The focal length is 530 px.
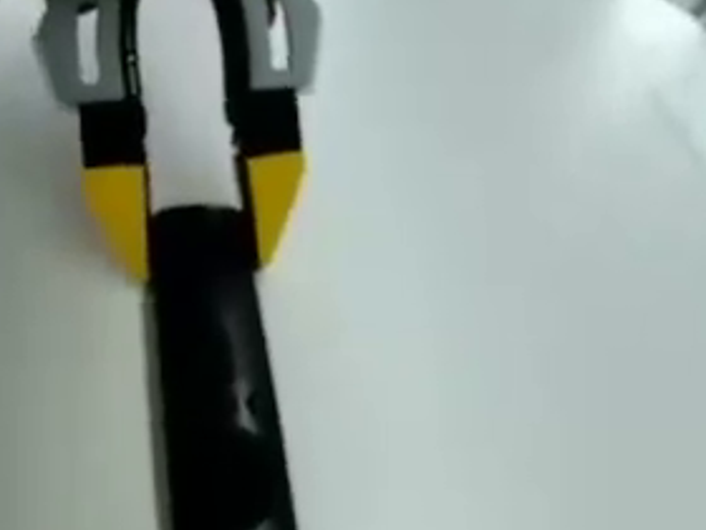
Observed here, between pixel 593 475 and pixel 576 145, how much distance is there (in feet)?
0.725

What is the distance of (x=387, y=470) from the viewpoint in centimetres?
17.4

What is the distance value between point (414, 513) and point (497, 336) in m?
0.085

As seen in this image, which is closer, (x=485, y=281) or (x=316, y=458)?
(x=316, y=458)

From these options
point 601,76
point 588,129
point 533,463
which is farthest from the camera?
point 601,76

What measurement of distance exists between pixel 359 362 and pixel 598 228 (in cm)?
18.2

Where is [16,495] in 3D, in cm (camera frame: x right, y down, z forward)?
(-10.3, 7.2, 13.1)

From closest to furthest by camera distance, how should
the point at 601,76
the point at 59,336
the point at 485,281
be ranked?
the point at 59,336 < the point at 485,281 < the point at 601,76

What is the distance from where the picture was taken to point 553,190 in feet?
0.971

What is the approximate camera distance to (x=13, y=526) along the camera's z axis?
0.126 meters

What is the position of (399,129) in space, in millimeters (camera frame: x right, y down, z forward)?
(28, -73, 284)

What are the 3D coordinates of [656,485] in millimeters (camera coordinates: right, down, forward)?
(149, 91, 206)

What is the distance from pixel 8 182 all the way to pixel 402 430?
195 millimetres

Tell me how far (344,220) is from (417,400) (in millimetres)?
84

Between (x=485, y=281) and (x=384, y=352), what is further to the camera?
(x=485, y=281)

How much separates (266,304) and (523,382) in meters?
0.111

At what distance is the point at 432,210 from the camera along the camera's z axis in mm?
254

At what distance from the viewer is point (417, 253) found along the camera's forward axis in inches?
9.24

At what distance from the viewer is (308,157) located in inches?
9.91

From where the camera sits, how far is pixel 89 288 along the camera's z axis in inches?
7.13

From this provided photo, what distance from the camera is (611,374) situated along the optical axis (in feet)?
0.759

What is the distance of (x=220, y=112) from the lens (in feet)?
0.843

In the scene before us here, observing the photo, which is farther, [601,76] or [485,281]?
[601,76]
